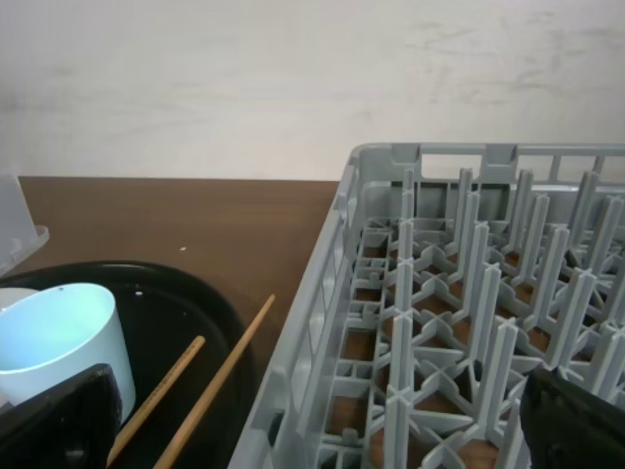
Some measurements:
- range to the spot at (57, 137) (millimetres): 704
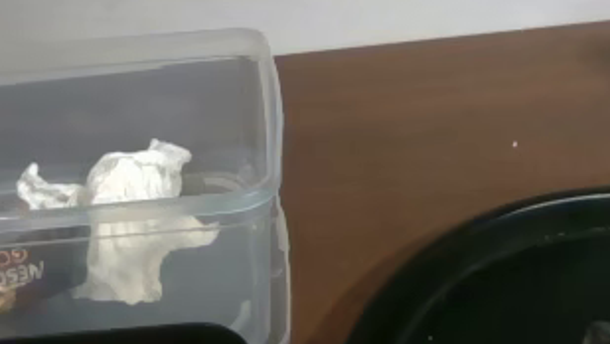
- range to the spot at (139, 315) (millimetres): 291
